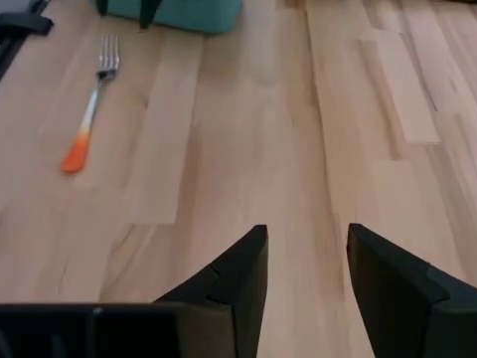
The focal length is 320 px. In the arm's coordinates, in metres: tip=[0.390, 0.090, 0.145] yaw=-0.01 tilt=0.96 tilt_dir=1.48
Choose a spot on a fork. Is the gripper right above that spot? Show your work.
Fork: at (90, 104)
Going straight down, the gripper lands at: (271, 323)
Error right in the image: about -0.188 m
Error up in the image: about 0.198 m
Image right, in the arm's axes = (cos(yaw), sin(yaw)) = (cos(-0.01), sin(-0.01)) = (1.000, -0.010)
Image up, in the arm's axes = (-sin(yaw), cos(yaw)) = (0.010, 1.000)
Move = error right * image right + error up * image up = -0.188 * (1.000, -0.010) + 0.198 * (0.010, 1.000) = (-0.186, 0.200) m
Goal = tip + move = (0.390, 0.090) + (-0.186, 0.200) = (0.204, 0.290) m
Length of the move = sqrt((-0.186)^2 + 0.200^2) = 0.273 m
Lined up (within 0.02 m)? 0.273 >= 0.02, so no
